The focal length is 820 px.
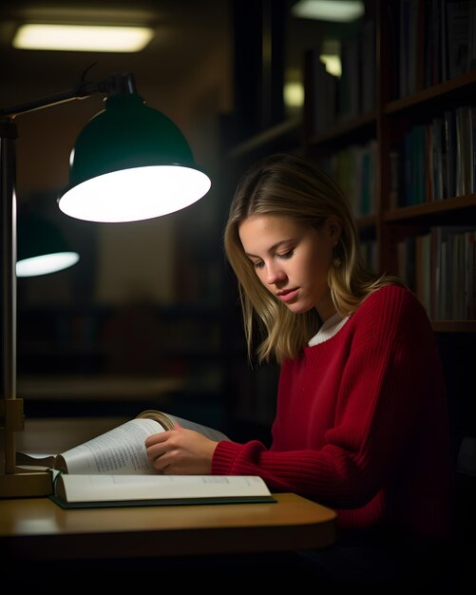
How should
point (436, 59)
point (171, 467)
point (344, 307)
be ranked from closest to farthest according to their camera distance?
point (171, 467), point (344, 307), point (436, 59)

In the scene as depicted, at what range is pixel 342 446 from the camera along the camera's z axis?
1.20 m

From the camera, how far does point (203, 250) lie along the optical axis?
4.69 metres

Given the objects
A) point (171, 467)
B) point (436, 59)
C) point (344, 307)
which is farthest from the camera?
point (436, 59)

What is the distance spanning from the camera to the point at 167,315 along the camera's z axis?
488 centimetres

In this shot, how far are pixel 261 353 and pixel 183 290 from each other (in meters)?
3.04

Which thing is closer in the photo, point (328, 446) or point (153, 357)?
point (328, 446)

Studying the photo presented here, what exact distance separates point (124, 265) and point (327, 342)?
342 cm

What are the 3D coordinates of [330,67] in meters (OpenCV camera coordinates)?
(0.31, -0.78, 2.78)

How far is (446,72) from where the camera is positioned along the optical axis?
2039mm

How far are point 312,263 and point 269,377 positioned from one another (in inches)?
70.9

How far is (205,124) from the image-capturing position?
4957mm

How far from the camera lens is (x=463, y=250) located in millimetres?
2020

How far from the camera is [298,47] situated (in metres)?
3.80

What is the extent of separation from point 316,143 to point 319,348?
1280 millimetres

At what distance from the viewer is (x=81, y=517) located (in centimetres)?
96

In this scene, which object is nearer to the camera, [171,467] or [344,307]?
[171,467]

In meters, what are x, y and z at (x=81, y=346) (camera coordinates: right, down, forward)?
(-0.93, 0.29, 4.81)

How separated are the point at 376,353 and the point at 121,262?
3.75m

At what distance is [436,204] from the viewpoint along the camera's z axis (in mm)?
2029

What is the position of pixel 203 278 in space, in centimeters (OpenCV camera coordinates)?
(-20, -11, 471)

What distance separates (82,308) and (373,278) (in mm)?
3528

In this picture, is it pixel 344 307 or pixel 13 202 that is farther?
pixel 344 307
